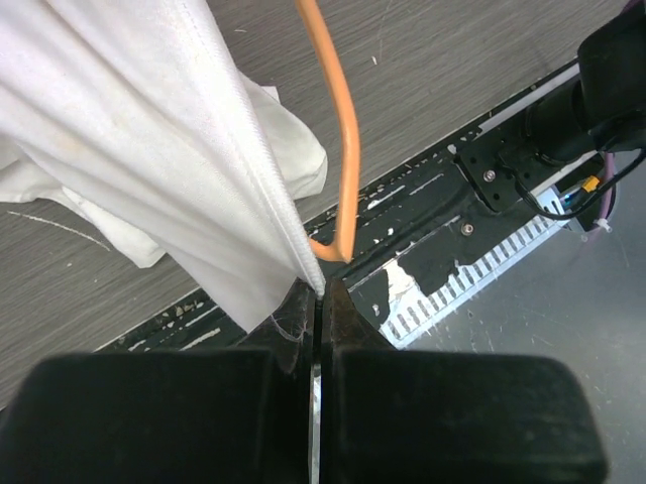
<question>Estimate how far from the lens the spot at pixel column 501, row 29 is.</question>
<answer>Approximately 39.9 cm.</answer>
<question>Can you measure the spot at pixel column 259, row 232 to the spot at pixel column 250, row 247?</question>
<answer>Approximately 1.4 cm.</answer>
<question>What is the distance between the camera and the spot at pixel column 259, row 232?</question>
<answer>Approximately 15.7 cm.</answer>
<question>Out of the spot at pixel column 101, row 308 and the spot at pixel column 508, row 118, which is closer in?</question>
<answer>The spot at pixel column 101, row 308.</answer>
